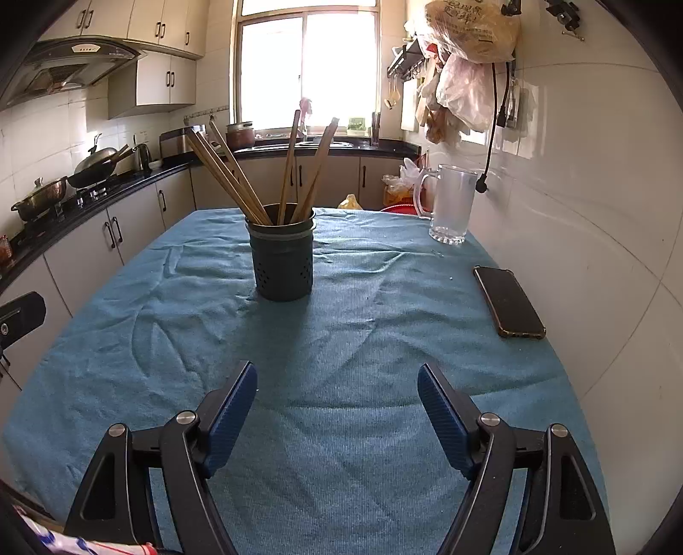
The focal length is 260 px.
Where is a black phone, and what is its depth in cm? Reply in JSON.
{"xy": [515, 319], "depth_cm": 29.0}
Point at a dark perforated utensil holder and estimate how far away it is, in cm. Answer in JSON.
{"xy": [281, 249], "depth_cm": 27.6}
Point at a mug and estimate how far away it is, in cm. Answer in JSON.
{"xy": [453, 191], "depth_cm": 43.7}
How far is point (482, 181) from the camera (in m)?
0.604
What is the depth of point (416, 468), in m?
0.160
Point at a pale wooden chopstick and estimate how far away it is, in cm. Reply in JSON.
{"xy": [250, 191], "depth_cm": 28.3}
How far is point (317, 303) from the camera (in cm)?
32.1
